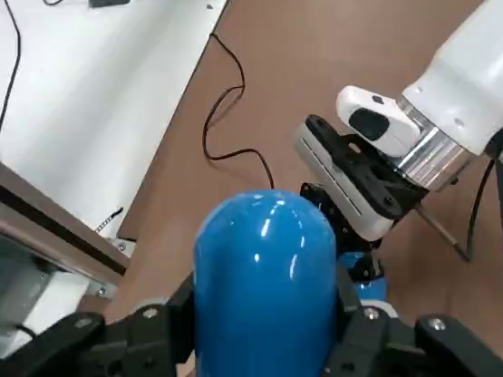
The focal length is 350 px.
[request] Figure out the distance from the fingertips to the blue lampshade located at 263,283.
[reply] roughly 5.2 cm
